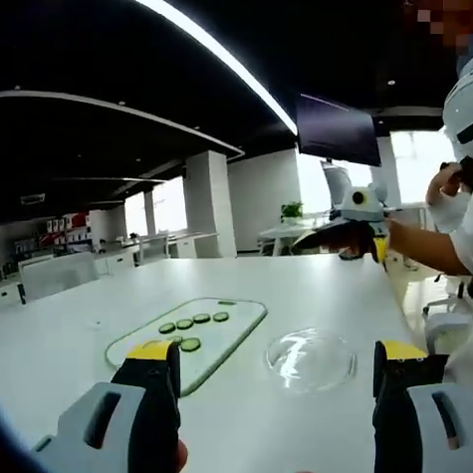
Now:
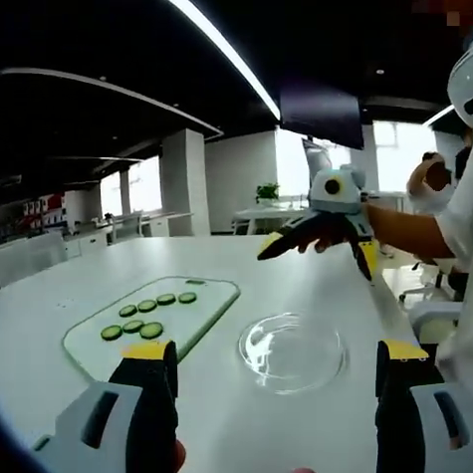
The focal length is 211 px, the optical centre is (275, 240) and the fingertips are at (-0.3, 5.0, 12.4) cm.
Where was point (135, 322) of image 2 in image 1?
[175, 337]
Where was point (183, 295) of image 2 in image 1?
[217, 314]
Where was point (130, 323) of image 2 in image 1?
[171, 338]
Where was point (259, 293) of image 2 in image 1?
[285, 311]
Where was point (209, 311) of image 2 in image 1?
[240, 328]
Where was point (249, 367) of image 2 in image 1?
[274, 375]
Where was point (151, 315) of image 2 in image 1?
[189, 331]
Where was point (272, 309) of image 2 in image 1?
[296, 325]
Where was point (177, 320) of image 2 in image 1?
[212, 336]
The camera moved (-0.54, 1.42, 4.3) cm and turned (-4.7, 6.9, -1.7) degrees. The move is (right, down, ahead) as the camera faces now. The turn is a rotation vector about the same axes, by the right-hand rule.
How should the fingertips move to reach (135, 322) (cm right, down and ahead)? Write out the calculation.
Match in image 1: (175, 337)
Lens distortion: too large to triangulate
Depth by eye ≈ 22.5 cm
Right of the camera ≈ -18.9 cm
Down from the camera ≈ 11.0 cm
Offset = (right, down, depth) - fingertips = (-18.9, 11.0, 22.5) - (-0.3, 5.0, 12.4) = (-18.6, 6.0, 10.1) cm
Is that point where the fingertips would close? no
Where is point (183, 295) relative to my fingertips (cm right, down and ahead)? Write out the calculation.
Match in image 1: (217, 314)
Lens distortion: too large to triangulate
Depth by eye ≈ 31.2 cm
Right of the camera ≈ -14.9 cm
Down from the camera ≈ 8.8 cm
Offset = (right, down, depth) - fingertips = (-14.9, 8.8, 31.2) - (-0.3, 5.0, 12.4) = (-14.6, 3.8, 18.8) cm
Is that point where the fingertips would close? no
